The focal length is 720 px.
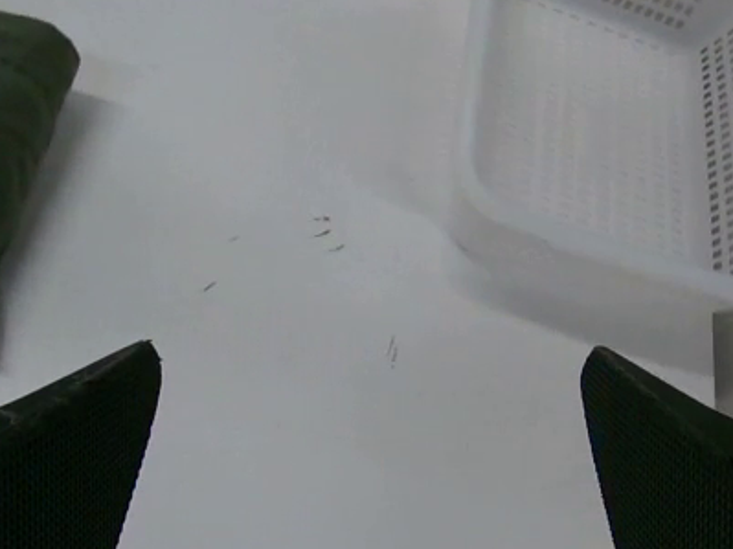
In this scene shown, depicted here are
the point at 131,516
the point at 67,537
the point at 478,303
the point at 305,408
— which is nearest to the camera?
the point at 67,537

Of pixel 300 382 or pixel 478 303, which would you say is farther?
pixel 478 303

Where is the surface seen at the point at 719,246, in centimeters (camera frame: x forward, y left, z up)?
(54.3, -27.2, 2.1)

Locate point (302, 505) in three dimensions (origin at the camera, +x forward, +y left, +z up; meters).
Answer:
(0.399, 0.035, -0.127)

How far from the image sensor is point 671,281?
1.339 ft

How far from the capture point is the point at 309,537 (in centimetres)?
39.3

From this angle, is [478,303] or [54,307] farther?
[478,303]

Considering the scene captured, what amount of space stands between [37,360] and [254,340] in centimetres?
11.8

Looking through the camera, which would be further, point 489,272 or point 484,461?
point 489,272

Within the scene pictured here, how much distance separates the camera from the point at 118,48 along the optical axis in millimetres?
498

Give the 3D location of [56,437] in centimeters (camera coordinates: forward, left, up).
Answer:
(10.7, 4.5, -2.4)

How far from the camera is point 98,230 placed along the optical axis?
1.438ft

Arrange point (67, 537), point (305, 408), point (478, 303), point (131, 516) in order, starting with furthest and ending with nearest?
point (478, 303) > point (305, 408) > point (131, 516) > point (67, 537)

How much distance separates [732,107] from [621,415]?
1.811 ft

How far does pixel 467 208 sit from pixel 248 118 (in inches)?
6.97

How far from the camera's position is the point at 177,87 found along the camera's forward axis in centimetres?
49.6

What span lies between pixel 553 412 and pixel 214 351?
0.217 metres

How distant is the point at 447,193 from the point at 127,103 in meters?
0.225

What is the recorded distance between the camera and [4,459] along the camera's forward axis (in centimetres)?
9.4

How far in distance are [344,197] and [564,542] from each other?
0.259m

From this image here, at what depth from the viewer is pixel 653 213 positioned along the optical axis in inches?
21.71

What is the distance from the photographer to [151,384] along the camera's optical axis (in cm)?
14.9

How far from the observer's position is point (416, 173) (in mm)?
515
